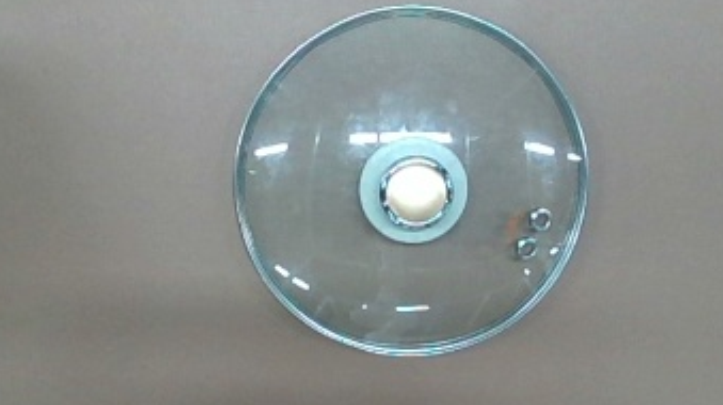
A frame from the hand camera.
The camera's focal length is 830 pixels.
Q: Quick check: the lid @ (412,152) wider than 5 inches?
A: yes
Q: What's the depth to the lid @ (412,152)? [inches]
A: 21.0
